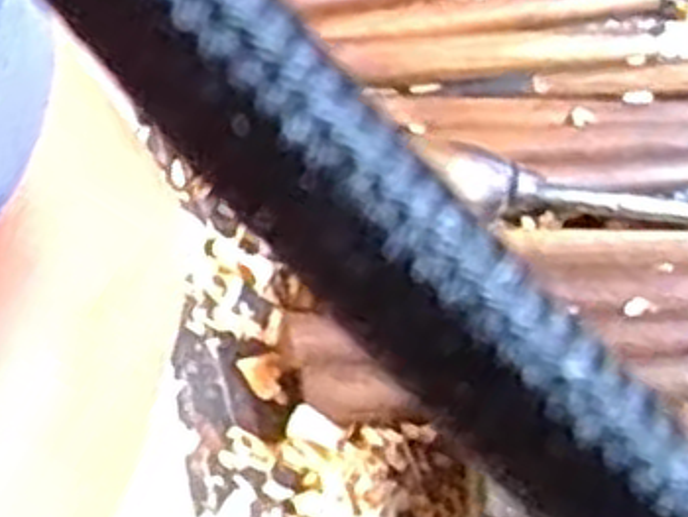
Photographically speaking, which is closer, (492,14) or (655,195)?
(655,195)

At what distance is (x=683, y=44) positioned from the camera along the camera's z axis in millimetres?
515

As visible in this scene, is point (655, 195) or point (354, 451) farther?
point (655, 195)

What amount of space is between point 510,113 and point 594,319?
0.094 m

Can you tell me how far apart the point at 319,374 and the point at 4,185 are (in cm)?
16.5

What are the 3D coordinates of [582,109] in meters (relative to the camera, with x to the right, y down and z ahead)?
(0.085, -0.054, 0.483)

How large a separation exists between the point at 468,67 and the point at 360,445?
6.46 inches

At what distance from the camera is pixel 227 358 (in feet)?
1.353

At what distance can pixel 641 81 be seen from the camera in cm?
49.5

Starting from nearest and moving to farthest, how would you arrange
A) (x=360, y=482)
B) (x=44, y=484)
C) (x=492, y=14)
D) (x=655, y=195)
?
1. (x=44, y=484)
2. (x=360, y=482)
3. (x=655, y=195)
4. (x=492, y=14)

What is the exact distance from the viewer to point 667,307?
42.4cm

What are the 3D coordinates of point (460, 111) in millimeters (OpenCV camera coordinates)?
(42, -53, 478)

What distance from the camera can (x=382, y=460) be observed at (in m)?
0.393

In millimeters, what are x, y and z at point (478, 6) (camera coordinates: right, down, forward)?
(52, -99, 520)

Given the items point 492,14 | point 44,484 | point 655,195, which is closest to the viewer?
point 44,484

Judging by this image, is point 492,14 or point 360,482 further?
point 492,14

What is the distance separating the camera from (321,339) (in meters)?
0.395

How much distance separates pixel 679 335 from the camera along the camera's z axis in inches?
16.31

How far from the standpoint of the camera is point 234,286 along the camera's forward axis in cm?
43.2

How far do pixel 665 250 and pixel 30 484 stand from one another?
25.4cm

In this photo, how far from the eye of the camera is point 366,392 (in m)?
0.392

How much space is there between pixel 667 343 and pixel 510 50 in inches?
5.49
